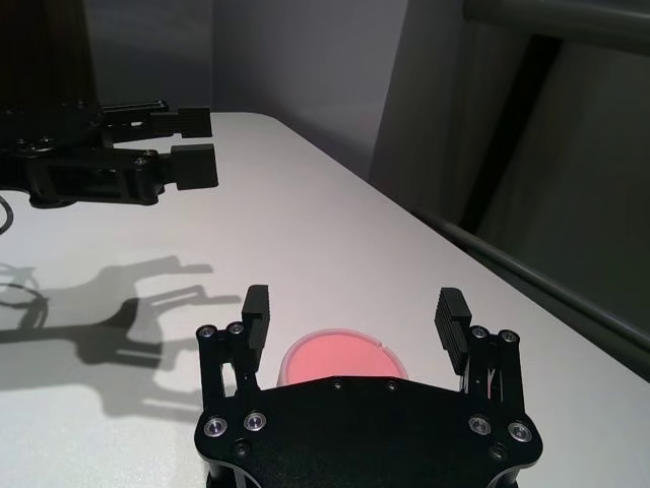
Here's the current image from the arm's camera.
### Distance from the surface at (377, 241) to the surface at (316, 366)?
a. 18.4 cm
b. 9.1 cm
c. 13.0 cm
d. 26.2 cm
d

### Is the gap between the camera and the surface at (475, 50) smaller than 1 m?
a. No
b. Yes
b

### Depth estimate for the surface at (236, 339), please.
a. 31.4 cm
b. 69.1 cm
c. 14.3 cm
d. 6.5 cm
c

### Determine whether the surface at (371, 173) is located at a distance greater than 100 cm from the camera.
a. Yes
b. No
b

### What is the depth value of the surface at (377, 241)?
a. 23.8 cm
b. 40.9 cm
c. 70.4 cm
b

